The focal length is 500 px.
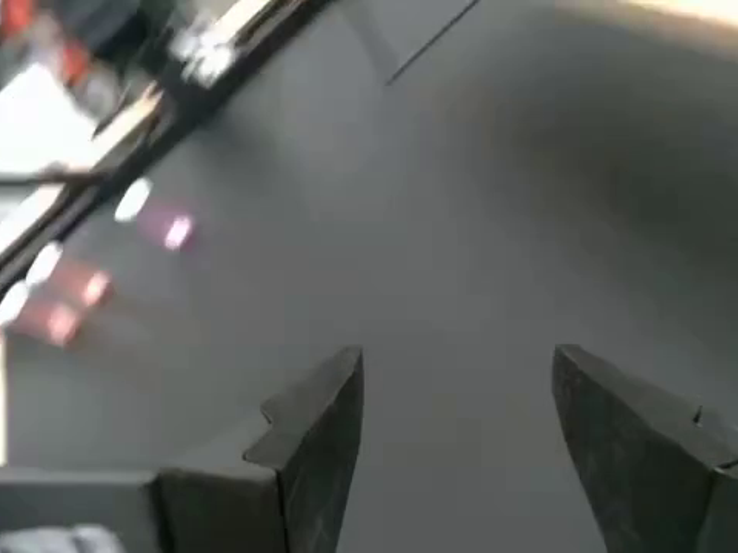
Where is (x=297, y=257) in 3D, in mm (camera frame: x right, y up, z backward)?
(-57, 16, -409)

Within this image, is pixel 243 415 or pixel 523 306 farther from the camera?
pixel 243 415

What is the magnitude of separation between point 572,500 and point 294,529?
20.8 centimetres

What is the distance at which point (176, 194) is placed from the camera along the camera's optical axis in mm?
559

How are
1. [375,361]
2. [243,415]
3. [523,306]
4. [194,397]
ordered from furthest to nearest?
[194,397] → [243,415] → [375,361] → [523,306]

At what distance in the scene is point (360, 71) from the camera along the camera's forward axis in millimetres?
495

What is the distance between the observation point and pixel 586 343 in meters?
0.258

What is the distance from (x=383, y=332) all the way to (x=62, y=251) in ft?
1.587

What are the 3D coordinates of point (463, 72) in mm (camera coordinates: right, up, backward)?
(81, 174, -419)

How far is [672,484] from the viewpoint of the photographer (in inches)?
2.43

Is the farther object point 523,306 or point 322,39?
point 322,39

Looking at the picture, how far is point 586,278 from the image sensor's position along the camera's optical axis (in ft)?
0.905

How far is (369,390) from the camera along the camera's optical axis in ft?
1.029

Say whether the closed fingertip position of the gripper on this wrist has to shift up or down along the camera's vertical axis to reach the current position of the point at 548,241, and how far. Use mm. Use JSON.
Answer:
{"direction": "up", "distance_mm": 41}

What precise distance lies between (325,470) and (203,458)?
0.021m

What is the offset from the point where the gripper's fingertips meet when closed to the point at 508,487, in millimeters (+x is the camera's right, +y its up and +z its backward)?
(51, -88, -137)

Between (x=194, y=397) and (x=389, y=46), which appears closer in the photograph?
(x=194, y=397)

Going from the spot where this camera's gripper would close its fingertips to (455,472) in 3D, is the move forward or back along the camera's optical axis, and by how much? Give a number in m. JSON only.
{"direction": "forward", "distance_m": 0.154}

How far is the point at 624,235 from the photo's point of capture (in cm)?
27.6

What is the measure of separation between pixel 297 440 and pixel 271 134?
49.7 centimetres

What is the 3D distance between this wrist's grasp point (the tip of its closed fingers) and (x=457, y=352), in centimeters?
19.3

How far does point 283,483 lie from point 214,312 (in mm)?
387

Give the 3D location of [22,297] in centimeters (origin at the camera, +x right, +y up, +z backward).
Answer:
(-32.1, -1.9, -48.7)

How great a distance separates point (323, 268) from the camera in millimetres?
388

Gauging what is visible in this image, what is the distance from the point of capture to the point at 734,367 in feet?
0.715

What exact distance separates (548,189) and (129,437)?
1.206ft

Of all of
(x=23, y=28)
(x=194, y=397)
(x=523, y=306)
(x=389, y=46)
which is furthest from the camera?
(x=23, y=28)
